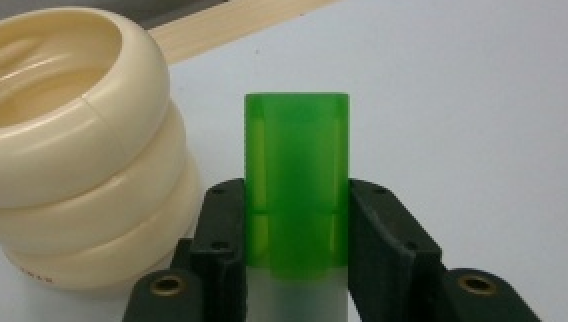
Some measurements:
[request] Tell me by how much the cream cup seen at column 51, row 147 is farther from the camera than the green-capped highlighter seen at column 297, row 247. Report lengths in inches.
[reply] 2.0
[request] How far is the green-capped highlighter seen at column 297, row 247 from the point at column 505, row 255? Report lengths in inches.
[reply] 6.4
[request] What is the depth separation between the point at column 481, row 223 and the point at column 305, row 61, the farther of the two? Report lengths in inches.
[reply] 3.8
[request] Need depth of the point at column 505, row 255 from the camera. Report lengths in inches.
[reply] 8.3
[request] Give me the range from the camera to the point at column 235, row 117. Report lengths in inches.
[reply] 11.2
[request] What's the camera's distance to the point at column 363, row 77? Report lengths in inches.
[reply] 12.1
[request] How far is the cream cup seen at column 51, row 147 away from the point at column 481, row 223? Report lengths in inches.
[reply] 7.9
